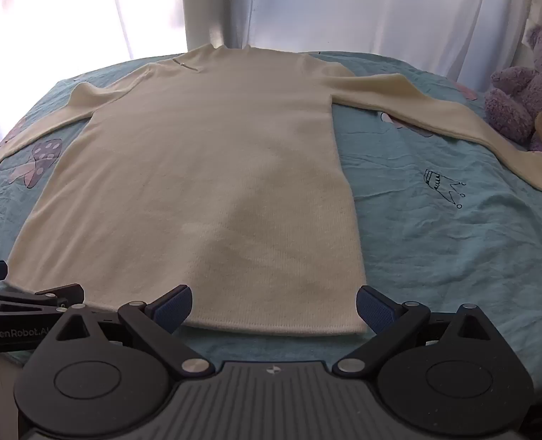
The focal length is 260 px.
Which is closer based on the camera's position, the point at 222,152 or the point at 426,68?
the point at 222,152

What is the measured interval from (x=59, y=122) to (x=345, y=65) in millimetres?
574

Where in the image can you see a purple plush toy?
(518, 96)

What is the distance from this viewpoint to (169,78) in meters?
0.414

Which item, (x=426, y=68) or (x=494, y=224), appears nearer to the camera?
(x=494, y=224)

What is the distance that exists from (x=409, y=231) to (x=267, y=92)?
272 millimetres

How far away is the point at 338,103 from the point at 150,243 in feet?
1.002

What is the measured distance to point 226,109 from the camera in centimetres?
32.8

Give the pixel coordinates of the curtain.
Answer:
(110, 18)

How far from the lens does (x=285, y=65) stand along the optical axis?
426 mm

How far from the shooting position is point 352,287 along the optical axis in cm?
17.6

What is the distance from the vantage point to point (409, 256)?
0.201 metres

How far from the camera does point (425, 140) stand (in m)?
0.302

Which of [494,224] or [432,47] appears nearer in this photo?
[494,224]

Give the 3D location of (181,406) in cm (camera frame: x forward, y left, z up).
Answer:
(4.1, 1.8, -3.7)

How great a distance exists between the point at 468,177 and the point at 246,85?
0.338 metres

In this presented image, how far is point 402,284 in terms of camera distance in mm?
186

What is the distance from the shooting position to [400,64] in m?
0.495

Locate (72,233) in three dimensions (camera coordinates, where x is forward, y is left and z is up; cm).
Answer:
(21.3, 20.2, -1.2)
